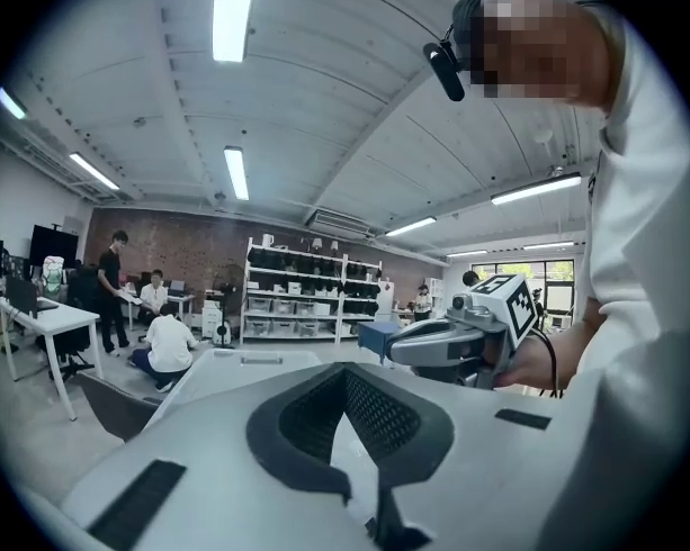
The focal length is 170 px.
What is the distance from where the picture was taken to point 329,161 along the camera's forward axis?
2.079 meters

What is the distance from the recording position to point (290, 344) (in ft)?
10.517

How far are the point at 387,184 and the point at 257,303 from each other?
10.221ft

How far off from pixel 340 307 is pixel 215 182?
11.751 feet

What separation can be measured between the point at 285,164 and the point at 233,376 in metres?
2.609

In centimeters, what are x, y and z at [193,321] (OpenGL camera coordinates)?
(-322.6, -96.7, -282.0)

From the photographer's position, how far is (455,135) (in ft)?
4.417

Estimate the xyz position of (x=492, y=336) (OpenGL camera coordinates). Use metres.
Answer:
(0.161, -0.066, -0.147)

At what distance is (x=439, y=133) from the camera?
137.8 centimetres

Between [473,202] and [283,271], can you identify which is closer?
[473,202]

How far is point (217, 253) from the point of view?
3210mm

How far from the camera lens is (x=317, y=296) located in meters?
3.523

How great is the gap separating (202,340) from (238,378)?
121.84 inches

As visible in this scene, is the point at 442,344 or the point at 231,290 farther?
the point at 231,290

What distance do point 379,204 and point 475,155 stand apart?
1840mm

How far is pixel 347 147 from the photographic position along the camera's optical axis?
1805mm

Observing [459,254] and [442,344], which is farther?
[459,254]

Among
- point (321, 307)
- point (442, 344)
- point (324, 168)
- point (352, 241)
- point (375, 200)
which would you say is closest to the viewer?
point (442, 344)

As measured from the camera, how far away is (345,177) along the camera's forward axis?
2.402 metres

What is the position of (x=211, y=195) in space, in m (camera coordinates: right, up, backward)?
(-2.533, 1.546, -2.555)

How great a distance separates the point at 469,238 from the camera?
399.8 centimetres

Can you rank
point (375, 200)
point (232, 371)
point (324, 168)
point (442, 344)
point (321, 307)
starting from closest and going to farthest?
point (442, 344) < point (232, 371) < point (324, 168) < point (375, 200) < point (321, 307)

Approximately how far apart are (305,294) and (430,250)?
3.890 m
